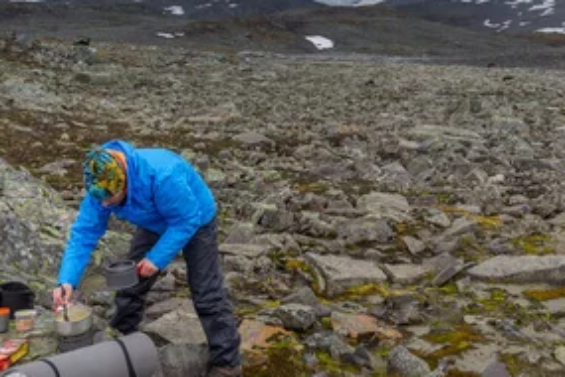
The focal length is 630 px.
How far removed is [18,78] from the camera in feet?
82.9

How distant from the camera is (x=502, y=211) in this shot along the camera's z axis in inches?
411

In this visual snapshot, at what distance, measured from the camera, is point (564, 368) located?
576 centimetres

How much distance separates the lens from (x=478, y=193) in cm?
1139

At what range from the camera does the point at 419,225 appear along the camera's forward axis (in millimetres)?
9871

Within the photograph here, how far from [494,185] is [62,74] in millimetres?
23155

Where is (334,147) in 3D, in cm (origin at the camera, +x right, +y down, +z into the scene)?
(129, -103, 1555)

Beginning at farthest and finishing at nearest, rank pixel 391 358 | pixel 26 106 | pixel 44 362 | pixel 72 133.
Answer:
pixel 26 106
pixel 72 133
pixel 391 358
pixel 44 362

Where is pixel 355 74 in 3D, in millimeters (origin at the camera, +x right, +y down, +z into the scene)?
(4487, -6973, 37720)

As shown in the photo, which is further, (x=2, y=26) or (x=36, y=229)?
(x=2, y=26)

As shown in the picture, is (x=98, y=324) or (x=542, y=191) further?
(x=542, y=191)

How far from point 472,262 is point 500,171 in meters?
5.24

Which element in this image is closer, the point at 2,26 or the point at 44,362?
the point at 44,362

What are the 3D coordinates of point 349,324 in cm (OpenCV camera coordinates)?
(70, 137, 659)

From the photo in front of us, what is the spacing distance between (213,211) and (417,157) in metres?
9.13

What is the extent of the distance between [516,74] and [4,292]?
122 ft

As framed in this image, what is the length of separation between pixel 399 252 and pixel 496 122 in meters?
10.8

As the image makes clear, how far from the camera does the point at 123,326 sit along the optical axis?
6.21m

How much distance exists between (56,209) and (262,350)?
507 centimetres

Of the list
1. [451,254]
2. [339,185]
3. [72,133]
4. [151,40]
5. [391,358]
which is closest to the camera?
[391,358]

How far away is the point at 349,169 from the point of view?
1344 centimetres

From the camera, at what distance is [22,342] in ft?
17.6

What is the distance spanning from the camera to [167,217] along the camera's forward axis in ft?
17.9
